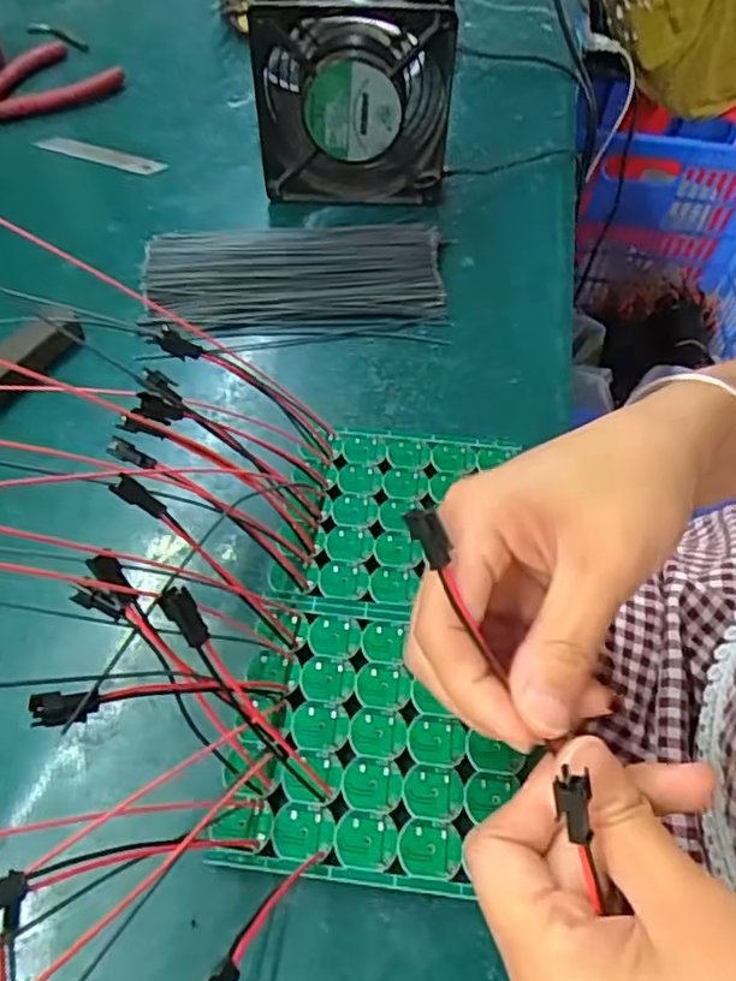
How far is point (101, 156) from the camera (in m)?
0.51
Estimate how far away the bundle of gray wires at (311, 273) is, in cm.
43.3
